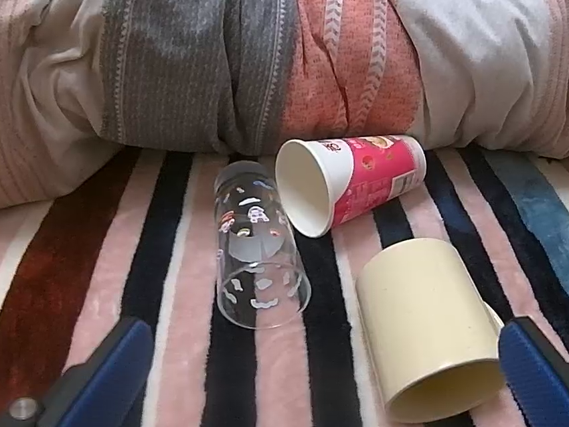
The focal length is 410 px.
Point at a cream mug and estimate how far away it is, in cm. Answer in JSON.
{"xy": [426, 326], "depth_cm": 21.3}
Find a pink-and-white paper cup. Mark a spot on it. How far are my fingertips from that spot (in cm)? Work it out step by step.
Where the fingertips would meet: at (325, 306), depth ≈ 13.1 cm
Pink-and-white paper cup: at (349, 183), depth ≈ 31.8 cm
Forward = object depth − fingertip depth = 31.8 − 13.1 = 18.7 cm
Right of the fingertips ≈ 1.8 cm
Down from the fingertips ≈ -4.7 cm
Straight-line distance = √(forward² + right² + down²) = √(18.7² + 1.8² + (-4.7)²) = 19.4 cm
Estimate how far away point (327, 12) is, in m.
0.34
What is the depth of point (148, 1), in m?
0.26
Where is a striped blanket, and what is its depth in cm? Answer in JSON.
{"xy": [21, 303], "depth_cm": 24.7}
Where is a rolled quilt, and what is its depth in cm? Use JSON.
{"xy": [195, 35], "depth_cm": 28.7}
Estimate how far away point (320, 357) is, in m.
0.26
